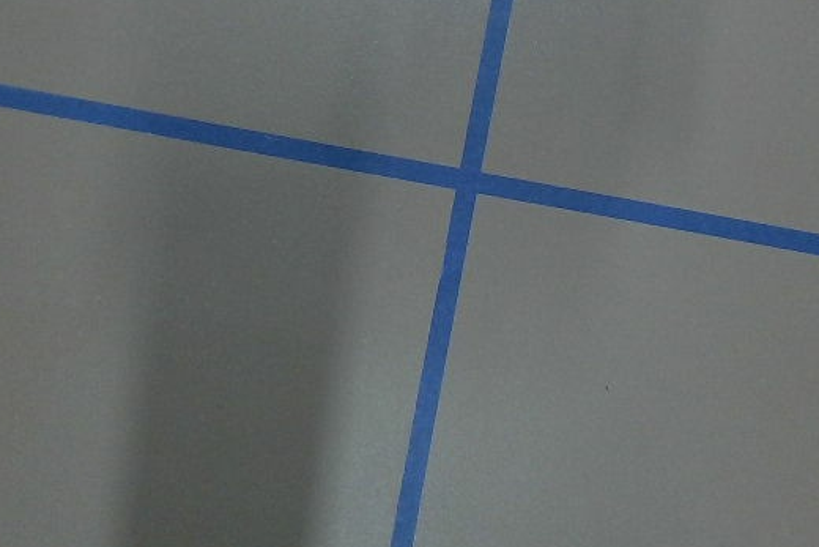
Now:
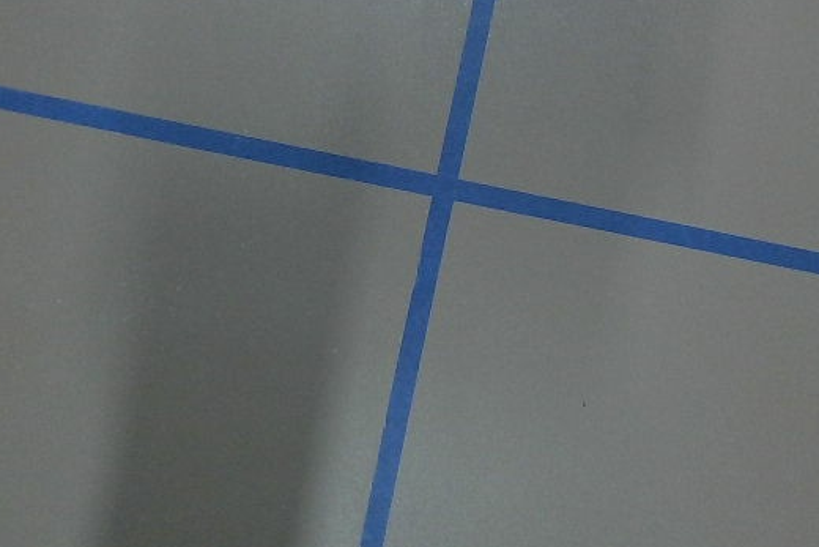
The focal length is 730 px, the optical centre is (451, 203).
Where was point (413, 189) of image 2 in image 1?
[437, 183]
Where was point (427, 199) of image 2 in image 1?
[451, 192]
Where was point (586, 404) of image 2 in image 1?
[608, 387]
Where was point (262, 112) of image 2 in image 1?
[288, 111]
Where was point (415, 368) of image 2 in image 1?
[442, 356]
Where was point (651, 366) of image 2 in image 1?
[670, 349]
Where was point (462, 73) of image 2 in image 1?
[482, 68]
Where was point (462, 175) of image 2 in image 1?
[485, 168]
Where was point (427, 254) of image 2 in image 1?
[452, 246]
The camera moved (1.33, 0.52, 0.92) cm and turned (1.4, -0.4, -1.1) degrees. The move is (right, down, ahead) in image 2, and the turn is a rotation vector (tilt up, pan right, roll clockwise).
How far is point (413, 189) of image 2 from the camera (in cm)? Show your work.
Same point in image 1: (437, 183)
Lens distortion: small
Without the rotation = (437, 183) rotated by (-1.4, 0.4, 1.1) degrees = (442, 201)
Parallax in x = 442 - 413 = 29 px
Pixels from centre = 442 - 451 = -9 px
Depth = (focal length * move right - pixels from centre * move ahead) / parallax = (730 * 1.33 - (-9) * 0.92) / 29 = (970.9 - (-8.28)) / 29 = 979.18 / 29 = 33.8 cm
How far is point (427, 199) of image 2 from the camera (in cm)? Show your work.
Same point in image 1: (451, 192)
Lens distortion: small
Without the rotation = (451, 192) rotated by (-1.4, 0.4, 1.1) degrees = (456, 210)
Parallax in x = 456 - 427 = 29 px
Pixels from centre = 456 - 451 = 5 px
Depth = (focal length * move right - pixels from centre * move ahead) / parallax = (730 * 1.33 - 5 * 0.92) / 29 = (970.9 - 4.6) / 29 = 966.3 / 29 = 33.3 cm
